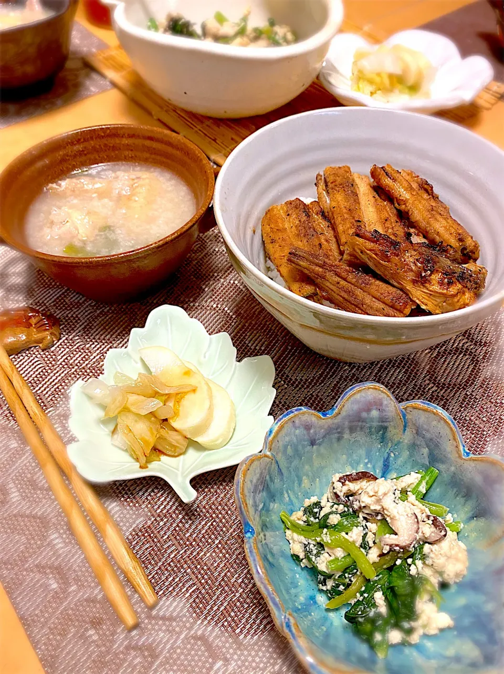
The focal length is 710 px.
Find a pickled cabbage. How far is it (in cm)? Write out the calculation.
Pixel: (391, 73)
Edges: (352, 70), (433, 76)
Span in pixels = √((433 - 352)² + (76 - 70)²) = 81 px
Real span ≈ 6.1 cm
Depth = focal length × real span / span in pixels = 710 × 6.1 / 81 = 53.5 cm
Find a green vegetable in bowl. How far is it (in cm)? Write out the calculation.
Pixel: (388, 567)
Edges: (332, 481), (431, 632)
Span in pixels = √((431 - 332)² + (632 - 481)²) = 181 px
Real span ≈ 7.8 cm
Depth = focal length × real span / span in pixels = 710 × 7.8 / 181 = 30.6 cm
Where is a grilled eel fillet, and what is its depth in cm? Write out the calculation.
Pixel: (419, 271)
Edges: (349, 240), (475, 296)
Span in pixels = √((475 - 349)² + (296 - 240)²) = 138 px
Real span ≈ 6.8 cm
Depth = focal length × real span / span in pixels = 710 × 6.8 / 138 = 35.0 cm
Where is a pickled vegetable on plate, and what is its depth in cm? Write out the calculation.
Pixel: (164, 407)
Edges: (82, 390), (234, 418)
Span in pixels = √((234 - 82)² + (418 - 390)²) = 155 px
Real span ≈ 7.6 cm
Depth = focal length × real span / span in pixels = 710 × 7.6 / 155 = 34.8 cm
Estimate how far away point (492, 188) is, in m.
0.389
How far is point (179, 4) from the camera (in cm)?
56.4
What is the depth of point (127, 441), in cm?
34.4
